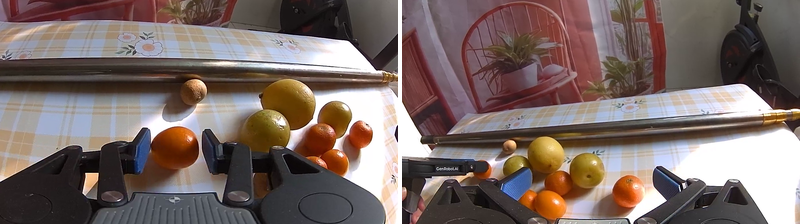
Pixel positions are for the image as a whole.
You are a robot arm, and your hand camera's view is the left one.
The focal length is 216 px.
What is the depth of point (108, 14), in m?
0.528
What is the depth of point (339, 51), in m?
0.409
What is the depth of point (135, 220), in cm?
5.0
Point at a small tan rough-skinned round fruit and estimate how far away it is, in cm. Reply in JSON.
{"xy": [193, 91], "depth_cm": 21.3}
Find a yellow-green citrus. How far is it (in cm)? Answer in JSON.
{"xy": [266, 130], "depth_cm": 17.0}
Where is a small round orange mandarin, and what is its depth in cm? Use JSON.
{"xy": [175, 147], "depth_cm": 15.3}
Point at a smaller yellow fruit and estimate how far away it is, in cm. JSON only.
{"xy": [335, 115], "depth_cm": 19.6}
